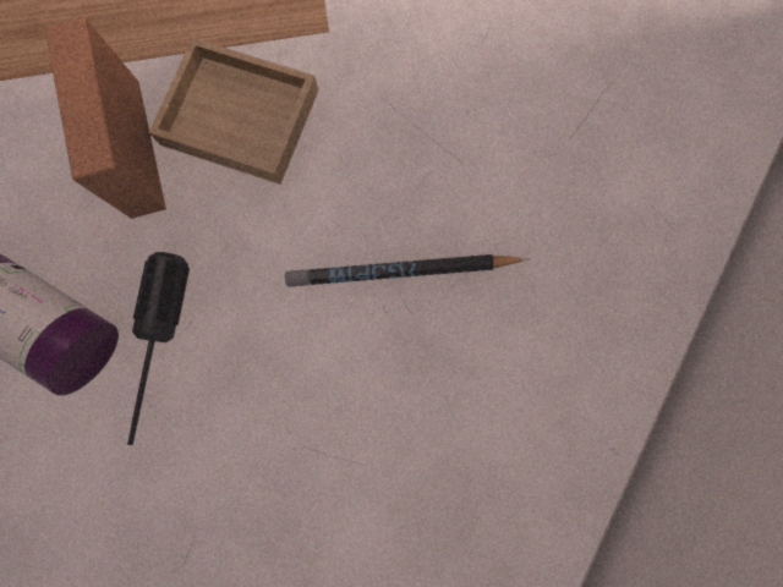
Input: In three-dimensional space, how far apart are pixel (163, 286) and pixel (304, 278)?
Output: 7.3cm
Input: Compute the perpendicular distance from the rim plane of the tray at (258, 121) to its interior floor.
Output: 1.2cm
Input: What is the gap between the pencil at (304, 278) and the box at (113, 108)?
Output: 8.1cm
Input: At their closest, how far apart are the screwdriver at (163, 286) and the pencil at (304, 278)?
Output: 5.2cm
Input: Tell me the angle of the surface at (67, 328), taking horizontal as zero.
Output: 34°
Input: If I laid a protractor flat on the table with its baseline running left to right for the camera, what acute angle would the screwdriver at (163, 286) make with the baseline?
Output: 83°
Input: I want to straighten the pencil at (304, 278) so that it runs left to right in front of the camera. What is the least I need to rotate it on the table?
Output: 5°
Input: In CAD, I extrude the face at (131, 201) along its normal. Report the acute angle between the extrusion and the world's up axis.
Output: 90°
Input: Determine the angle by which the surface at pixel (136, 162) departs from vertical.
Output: 0°
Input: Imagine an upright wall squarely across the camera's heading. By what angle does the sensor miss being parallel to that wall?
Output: 79°
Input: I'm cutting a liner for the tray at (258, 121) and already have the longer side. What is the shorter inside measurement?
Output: 5.5cm
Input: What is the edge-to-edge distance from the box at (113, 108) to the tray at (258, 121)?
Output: 0.4cm
